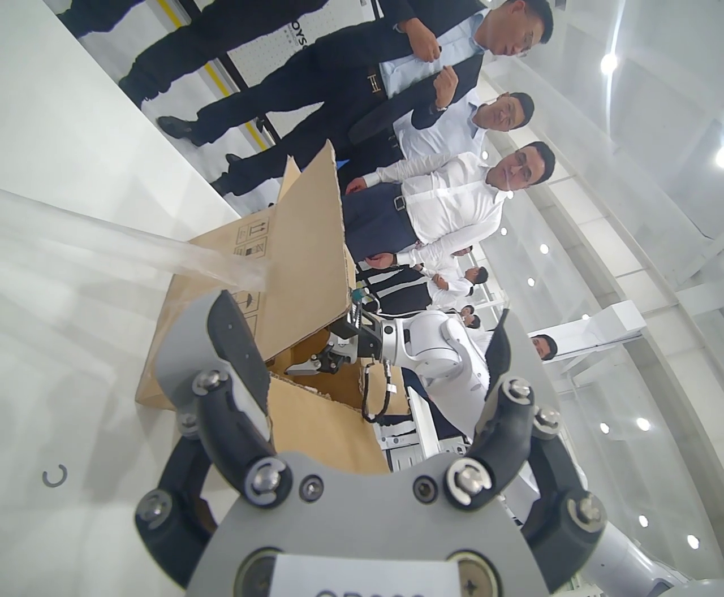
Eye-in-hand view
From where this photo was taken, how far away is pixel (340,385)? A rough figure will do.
525 millimeters

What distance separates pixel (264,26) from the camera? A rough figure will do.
969 millimeters

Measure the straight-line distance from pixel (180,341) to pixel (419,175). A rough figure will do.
1490 millimeters

